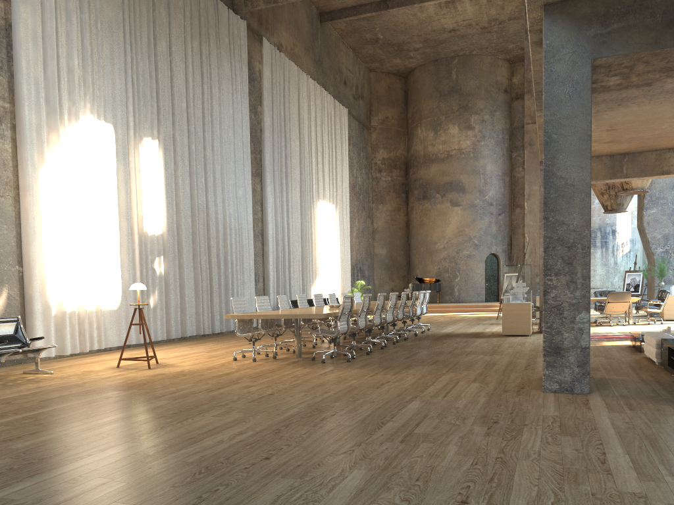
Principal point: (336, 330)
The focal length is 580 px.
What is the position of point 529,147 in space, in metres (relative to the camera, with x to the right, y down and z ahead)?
(6.48, -6.17, 19.47)

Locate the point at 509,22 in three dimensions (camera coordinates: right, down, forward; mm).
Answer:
(6866, -12296, 23073)

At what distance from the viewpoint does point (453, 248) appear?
26949 millimetres

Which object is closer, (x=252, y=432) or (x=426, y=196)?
(x=252, y=432)

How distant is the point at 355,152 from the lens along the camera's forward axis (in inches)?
1020

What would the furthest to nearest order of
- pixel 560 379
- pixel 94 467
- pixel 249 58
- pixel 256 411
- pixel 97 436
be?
pixel 249 58
pixel 560 379
pixel 256 411
pixel 97 436
pixel 94 467

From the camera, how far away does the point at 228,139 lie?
15345 mm

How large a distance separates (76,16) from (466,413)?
1017 centimetres

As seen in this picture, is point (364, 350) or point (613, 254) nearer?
point (364, 350)

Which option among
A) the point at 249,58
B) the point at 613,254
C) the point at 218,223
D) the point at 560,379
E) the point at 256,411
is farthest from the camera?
the point at 613,254

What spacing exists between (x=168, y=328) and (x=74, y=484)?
32.6 feet

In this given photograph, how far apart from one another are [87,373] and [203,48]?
9703 mm

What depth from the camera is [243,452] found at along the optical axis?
401 centimetres

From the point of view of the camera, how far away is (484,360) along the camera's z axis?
8664mm

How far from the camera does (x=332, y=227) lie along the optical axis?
74.5 feet

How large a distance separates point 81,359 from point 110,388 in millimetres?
3682

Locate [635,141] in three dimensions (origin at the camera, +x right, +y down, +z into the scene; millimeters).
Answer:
(5838, -3699, 11314)

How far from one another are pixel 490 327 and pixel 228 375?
9578mm

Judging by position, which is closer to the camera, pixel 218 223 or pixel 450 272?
pixel 218 223

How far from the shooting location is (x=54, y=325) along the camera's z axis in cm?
1011

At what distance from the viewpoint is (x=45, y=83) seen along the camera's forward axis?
990 centimetres

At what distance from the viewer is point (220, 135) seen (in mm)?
15017

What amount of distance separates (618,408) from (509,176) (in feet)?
80.1
